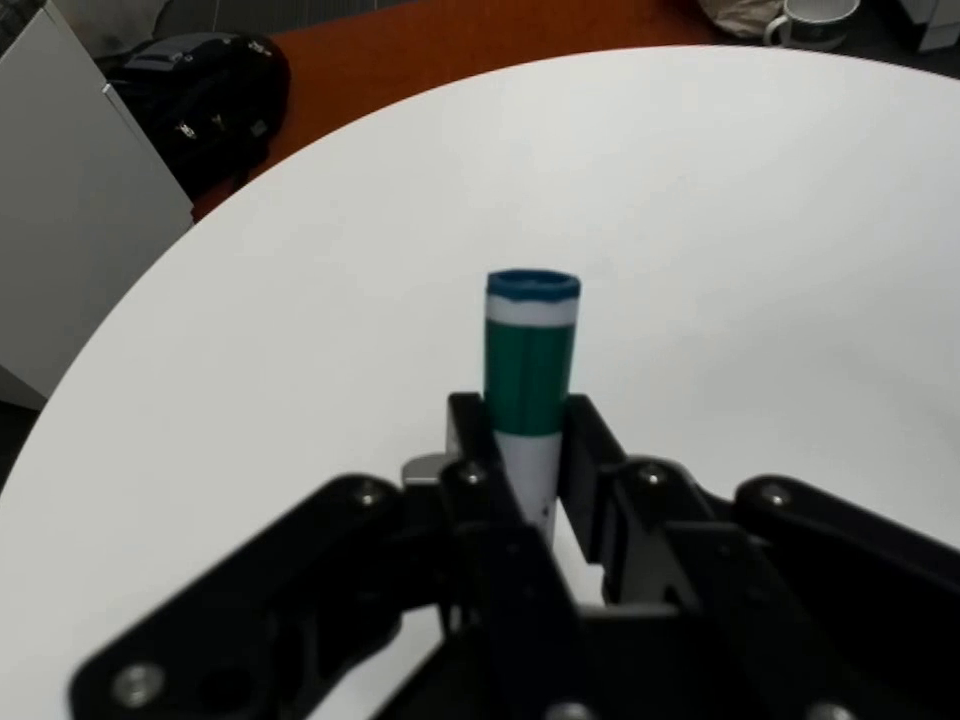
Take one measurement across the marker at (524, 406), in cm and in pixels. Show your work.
Actual span ~ 1.6 cm
Endpoints: (486, 402), (562, 411)
Apparent span = sqrt((562 - 486)**2 + (411 - 402)**2) = 77 px
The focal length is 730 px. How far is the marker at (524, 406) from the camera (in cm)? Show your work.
Distance from the camera = focal length * actual span / apparent span = 730 * 1.6 / 77 = 15.2 cm
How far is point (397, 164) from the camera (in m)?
0.434
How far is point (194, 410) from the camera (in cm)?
38.0
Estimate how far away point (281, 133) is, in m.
1.485
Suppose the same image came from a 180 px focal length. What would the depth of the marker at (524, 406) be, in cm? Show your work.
Distance from the camera = focal length * actual span / apparent span = 180 * 1.6 / 77 = 3.7 cm
